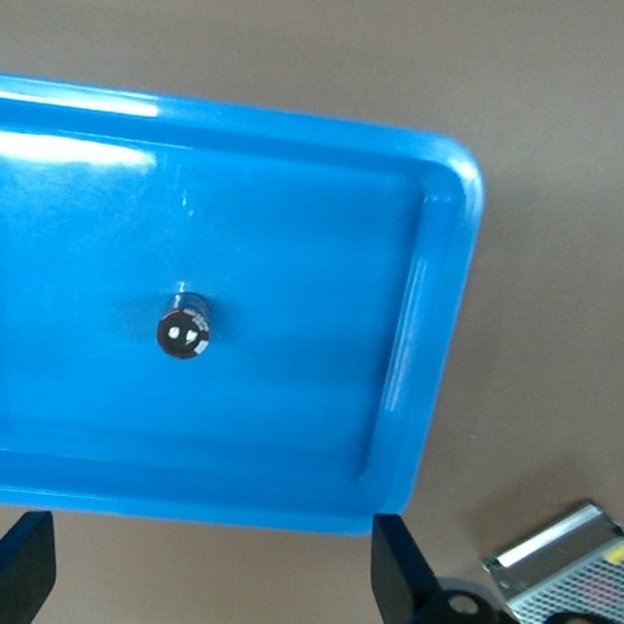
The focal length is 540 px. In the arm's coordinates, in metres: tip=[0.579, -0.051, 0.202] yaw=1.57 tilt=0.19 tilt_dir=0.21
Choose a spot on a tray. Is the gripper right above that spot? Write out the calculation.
Tray: pixel (146, 506)
Where the gripper would land: (218, 351)
Error right in the image ≈ -0.052 m
Error up in the image ≈ -0.100 m
Image right, in the arm's axes = (cos(yaw), sin(yaw)) = (cos(1.57), sin(1.57)) = (0.001, 1.000)
Image up, in the arm's axes = (-sin(yaw), cos(yaw)) = (-1.000, 0.001)
Move = error right · image right + error up · image up = -0.052 · (0.001, 1.000) + (-0.100) · (-1.000, 0.001) = (0.100, -0.052) m
Goal = tip + move = (0.579, -0.051) + (0.100, -0.052) = (0.679, -0.103) m
Distance to move = √(0.100² + (-0.052)²) = 0.113 m
Lined up (within 0.02 m)? 0.113 ≥ 0.02, so no
